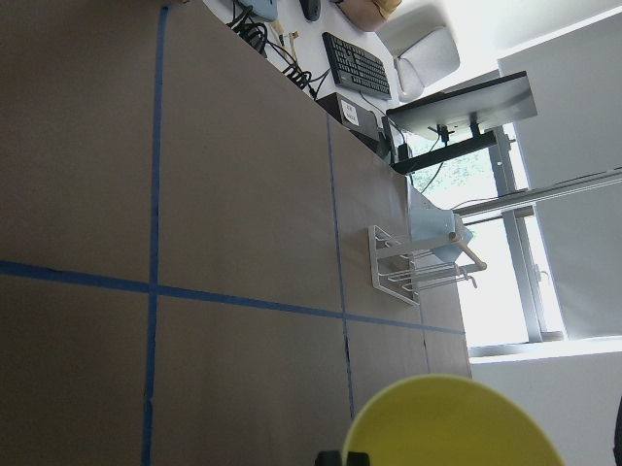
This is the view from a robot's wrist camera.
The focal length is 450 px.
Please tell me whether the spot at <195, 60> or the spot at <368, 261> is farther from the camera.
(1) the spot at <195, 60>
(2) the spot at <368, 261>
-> (2)
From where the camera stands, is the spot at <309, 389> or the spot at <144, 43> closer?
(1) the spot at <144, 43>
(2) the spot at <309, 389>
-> (1)
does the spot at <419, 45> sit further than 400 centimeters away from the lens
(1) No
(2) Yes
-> (1)
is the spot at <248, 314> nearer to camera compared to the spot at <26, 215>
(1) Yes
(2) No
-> (2)
